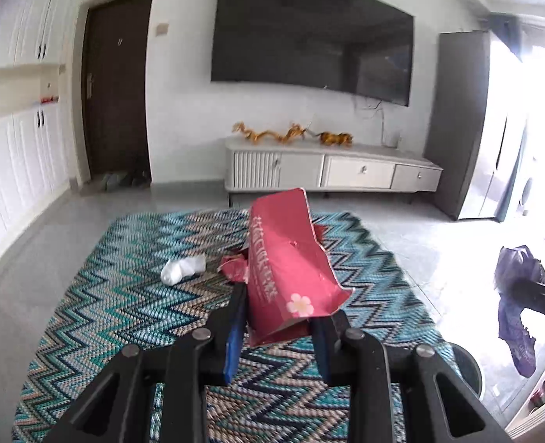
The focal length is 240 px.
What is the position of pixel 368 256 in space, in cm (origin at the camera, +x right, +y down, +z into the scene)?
(17.8, 6.5, 41.4)

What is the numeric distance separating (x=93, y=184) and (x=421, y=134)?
10.597ft

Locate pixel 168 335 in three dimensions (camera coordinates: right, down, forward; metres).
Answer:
(-0.132, 0.143, 0.257)

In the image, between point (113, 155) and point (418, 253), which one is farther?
point (113, 155)

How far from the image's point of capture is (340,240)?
46.1cm

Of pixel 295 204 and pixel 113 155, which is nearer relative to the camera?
pixel 295 204

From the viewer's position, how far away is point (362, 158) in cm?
157.7

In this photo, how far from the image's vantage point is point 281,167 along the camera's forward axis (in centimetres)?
151.2

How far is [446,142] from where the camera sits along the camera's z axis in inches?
65.34

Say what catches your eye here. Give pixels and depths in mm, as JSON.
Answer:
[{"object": "zigzag-patterned rug", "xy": [133, 314], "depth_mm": 276}, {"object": "torn red paper carton", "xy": [287, 259], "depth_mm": 102}, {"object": "white crumpled wad", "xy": [183, 269], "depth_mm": 338}]

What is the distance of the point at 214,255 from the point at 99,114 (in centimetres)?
243.2

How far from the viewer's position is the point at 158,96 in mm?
1377

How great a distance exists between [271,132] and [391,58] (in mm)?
1190

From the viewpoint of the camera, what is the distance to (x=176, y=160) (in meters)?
1.639

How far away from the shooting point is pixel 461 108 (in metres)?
1.393

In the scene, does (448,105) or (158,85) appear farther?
(448,105)

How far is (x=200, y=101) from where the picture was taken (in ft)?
4.747

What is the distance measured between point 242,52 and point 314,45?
0.501 m
